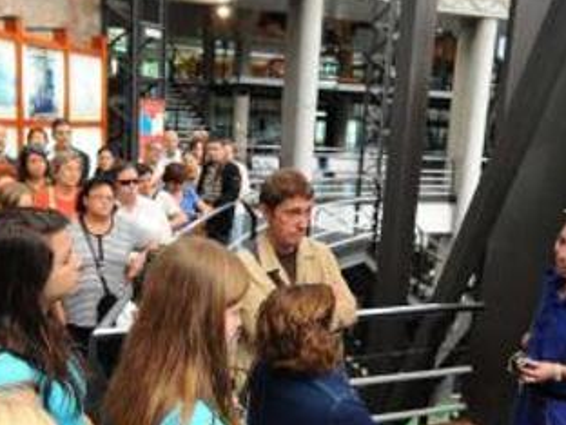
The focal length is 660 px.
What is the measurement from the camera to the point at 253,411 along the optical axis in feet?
6.24

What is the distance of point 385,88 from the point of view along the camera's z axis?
55.2 feet

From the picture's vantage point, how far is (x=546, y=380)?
2.70m

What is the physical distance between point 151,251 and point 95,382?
42.3 inches

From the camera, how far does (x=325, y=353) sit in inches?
68.8

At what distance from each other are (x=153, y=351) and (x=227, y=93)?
86.8 ft

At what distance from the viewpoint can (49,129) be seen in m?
9.03

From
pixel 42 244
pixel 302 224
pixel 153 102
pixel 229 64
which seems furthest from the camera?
pixel 229 64

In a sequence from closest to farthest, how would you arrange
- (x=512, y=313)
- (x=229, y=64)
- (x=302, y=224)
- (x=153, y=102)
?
(x=302, y=224) → (x=512, y=313) → (x=153, y=102) → (x=229, y=64)

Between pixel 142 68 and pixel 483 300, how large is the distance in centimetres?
970

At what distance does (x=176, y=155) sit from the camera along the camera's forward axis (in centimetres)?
1088

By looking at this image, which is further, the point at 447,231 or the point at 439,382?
the point at 447,231

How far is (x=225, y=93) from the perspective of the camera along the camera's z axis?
27388mm

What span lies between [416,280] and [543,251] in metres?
7.05

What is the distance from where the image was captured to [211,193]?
8183 mm

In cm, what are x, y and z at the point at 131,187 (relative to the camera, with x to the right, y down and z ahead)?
(-112, -17, 479)

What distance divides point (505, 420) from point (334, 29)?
27.1 meters

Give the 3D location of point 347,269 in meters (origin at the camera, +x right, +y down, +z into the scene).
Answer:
(0.94, 0.87, 9.88)

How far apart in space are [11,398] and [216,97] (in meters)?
27.1

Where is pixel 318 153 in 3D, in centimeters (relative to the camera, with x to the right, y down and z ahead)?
(116, -199, 2271)

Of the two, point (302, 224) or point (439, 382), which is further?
point (439, 382)

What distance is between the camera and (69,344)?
1830 millimetres

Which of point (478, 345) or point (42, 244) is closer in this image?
point (42, 244)
